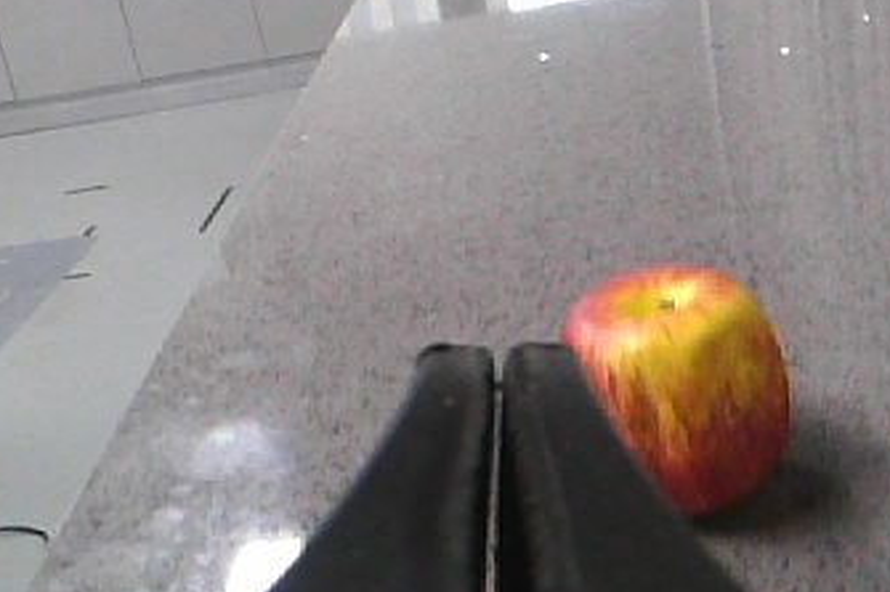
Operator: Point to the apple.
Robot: (681, 383)
